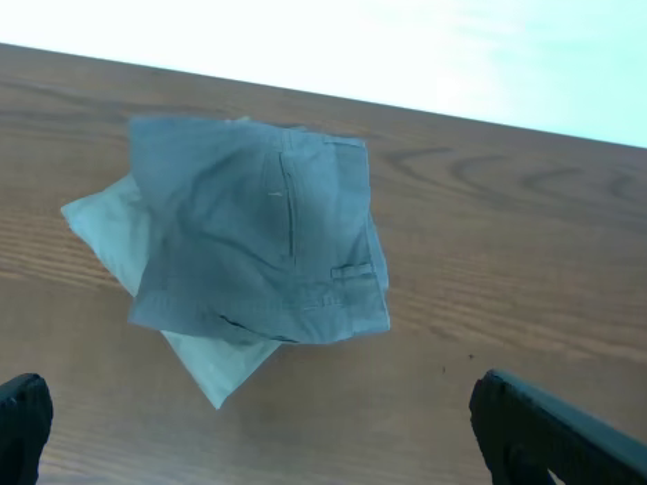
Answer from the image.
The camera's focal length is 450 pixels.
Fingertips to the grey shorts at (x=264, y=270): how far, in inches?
roughly 13.2 inches
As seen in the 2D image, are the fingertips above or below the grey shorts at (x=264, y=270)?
below
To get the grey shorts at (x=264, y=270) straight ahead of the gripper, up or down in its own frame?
down
